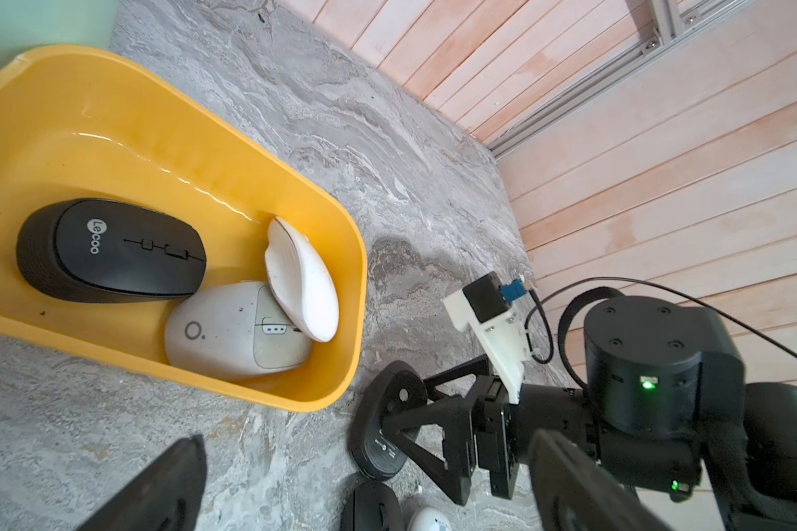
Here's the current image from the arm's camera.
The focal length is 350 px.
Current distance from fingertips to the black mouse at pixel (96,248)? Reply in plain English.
The Euclidean distance from the gripper fingertips to the black mouse at pixel (96,248) is 191mm.

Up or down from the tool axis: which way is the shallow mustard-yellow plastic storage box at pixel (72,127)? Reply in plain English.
To aim directly at the shallow mustard-yellow plastic storage box at pixel (72,127), the end effector must shift, in its own frame, up.

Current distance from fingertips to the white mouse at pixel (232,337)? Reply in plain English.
The Euclidean distance from the gripper fingertips to the white mouse at pixel (232,337) is 160mm.

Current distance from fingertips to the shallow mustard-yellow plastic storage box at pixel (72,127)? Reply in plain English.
The Euclidean distance from the gripper fingertips to the shallow mustard-yellow plastic storage box at pixel (72,127) is 276mm.

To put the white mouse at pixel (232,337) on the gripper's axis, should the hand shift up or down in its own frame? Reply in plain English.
In the gripper frame, pointing straight at the white mouse at pixel (232,337) requires the gripper to move down.

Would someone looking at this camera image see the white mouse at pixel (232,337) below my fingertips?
No.

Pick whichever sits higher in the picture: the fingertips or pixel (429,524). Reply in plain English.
In the picture, the fingertips appear higher than pixel (429,524).

